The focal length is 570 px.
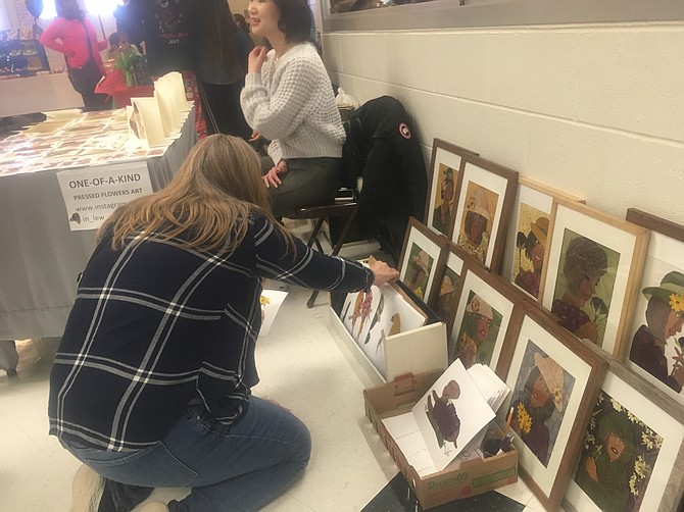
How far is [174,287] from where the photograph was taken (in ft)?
4.12

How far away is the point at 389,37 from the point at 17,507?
7.08 feet

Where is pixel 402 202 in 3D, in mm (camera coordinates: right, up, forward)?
(255, 225, 2385)

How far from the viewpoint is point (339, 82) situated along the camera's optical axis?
336 centimetres

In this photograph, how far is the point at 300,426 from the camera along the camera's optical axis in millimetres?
1589

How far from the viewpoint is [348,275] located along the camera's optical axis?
160 centimetres

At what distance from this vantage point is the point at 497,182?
67.9 inches

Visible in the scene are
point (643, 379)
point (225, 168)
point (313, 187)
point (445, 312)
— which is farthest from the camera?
point (313, 187)

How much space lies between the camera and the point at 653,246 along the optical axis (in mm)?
1223

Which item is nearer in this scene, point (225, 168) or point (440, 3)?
point (225, 168)

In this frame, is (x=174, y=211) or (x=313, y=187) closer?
(x=174, y=211)

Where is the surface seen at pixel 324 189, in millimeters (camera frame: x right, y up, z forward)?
(-79, 296, 2514)

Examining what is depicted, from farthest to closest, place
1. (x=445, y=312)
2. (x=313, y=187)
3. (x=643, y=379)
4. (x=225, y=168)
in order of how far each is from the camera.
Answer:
(x=313, y=187), (x=445, y=312), (x=225, y=168), (x=643, y=379)

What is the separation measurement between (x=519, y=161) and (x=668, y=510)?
0.95 meters

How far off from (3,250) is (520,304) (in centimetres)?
175

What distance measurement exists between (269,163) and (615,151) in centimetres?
176

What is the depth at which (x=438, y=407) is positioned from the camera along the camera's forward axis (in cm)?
163

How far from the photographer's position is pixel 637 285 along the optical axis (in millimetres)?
1264

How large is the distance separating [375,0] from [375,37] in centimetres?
26

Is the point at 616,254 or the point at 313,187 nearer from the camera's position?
the point at 616,254

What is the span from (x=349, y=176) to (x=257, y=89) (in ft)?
1.89

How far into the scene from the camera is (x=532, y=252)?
1.62m

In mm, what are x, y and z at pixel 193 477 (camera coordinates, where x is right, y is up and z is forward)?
(-367, -549, 1405)
